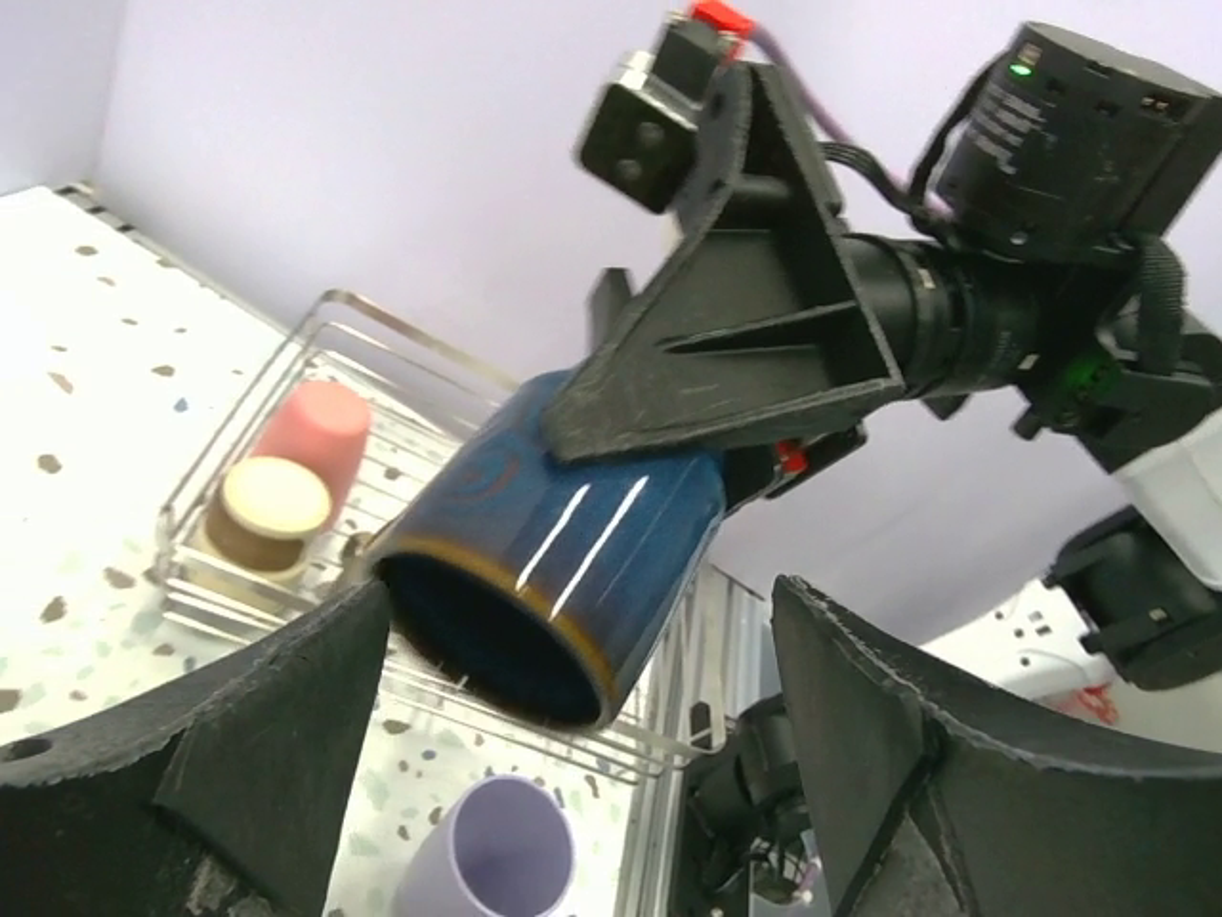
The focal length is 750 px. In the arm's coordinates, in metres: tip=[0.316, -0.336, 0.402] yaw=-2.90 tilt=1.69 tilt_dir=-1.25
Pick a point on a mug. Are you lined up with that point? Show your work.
Mug: pixel (537, 574)
Spot straight below the gripper: (581, 587)
Offset right in the picture ≈ -0.009 m
Offset up in the picture ≈ -0.001 m
Picture right, in the arm's axes = (cos(yaw), sin(yaw)) = (cos(-2.90), sin(-2.90)) = (-0.971, -0.239)
Picture up, in the arm's axes = (-sin(yaw), cos(yaw)) = (0.239, -0.971)
Move = offset right × picture right + offset up × picture up = -0.009 × (-0.971, -0.239) + (-0.001) × (0.239, -0.971) = (0.008, 0.003) m
Goal = tip + move = (0.316, -0.336) + (0.008, 0.003) = (0.324, -0.333) m
Distance to move = √(0.008² + 0.003²) = 0.009 m
Lined up (within 0.02 m)? 0.009 < 0.02, so yes
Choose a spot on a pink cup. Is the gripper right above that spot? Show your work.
Pink cup: pixel (319, 425)
Spot straight below the gripper: (581, 587)
Offset right in the picture ≈ -0.067 m
Offset up in the picture ≈ 0.298 m
Picture right, in the arm's axes = (cos(yaw), sin(yaw)) = (cos(-2.90), sin(-2.90)) = (-0.971, -0.239)
Picture up, in the arm's axes = (-sin(yaw), cos(yaw)) = (0.239, -0.971)
Move = offset right × picture right + offset up × picture up = -0.067 × (-0.971, -0.239) + 0.298 × (0.239, -0.971) = (0.136, -0.273) m
Goal = tip + move = (0.316, -0.336) + (0.136, -0.273) = (0.452, -0.609) m
Distance to move = √(0.136² + (-0.273)²) = 0.305 m
Lined up (within 0.02 m)? 0.305 ≥ 0.02, so no
